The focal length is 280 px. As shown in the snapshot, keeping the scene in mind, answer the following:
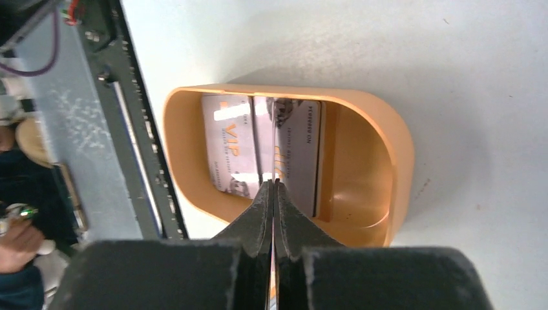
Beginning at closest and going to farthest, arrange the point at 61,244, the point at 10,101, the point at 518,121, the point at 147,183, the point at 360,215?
the point at 518,121 → the point at 360,215 → the point at 147,183 → the point at 10,101 → the point at 61,244

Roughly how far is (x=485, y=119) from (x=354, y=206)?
0.290 ft

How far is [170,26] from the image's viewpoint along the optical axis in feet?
0.862

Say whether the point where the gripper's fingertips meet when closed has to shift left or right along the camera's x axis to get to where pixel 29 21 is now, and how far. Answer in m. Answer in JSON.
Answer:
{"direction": "left", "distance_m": 0.125}

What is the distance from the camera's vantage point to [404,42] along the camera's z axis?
0.474 ft

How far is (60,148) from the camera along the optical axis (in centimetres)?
60.2

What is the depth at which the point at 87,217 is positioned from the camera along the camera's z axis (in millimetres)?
619

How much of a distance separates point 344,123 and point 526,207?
98mm

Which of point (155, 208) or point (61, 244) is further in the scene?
point (61, 244)

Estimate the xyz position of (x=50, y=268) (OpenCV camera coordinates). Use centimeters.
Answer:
(-71.0, 35.5, 86.3)

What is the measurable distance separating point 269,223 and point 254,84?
0.150 m

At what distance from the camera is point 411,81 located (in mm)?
147

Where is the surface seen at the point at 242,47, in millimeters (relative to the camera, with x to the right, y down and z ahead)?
(-26, -83, 215)

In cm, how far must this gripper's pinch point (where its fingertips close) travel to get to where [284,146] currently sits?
4.9

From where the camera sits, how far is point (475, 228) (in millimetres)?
147

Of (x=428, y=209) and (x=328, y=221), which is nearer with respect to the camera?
(x=428, y=209)

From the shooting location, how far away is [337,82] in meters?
0.174

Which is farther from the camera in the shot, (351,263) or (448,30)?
(448,30)

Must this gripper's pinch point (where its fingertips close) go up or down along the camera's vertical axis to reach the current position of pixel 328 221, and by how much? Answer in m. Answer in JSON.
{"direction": "down", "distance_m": 0.031}

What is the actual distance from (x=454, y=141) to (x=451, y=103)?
0.020 metres

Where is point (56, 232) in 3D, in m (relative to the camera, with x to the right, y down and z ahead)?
(-0.730, 0.258, 0.914)

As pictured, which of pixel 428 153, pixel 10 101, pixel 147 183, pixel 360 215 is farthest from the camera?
pixel 10 101

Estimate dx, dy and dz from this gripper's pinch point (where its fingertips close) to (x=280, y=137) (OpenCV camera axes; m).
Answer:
(0.005, -0.029, 0.042)

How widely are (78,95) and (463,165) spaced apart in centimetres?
53.0

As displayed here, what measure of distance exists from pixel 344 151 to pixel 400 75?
0.055 m

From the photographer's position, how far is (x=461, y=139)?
140mm

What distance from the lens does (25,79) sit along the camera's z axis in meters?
0.624
